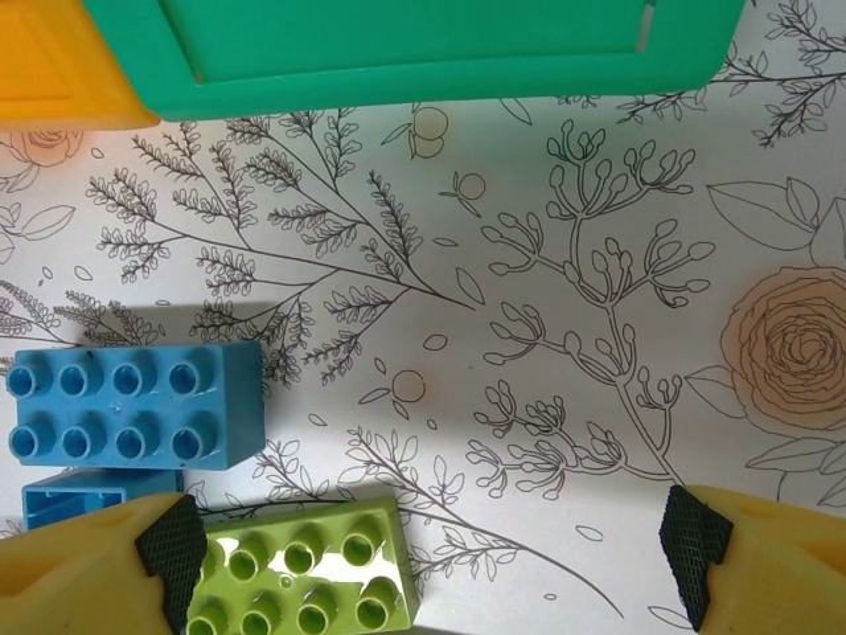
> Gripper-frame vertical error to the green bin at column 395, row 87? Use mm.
70mm up.
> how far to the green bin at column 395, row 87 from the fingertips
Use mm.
84mm.
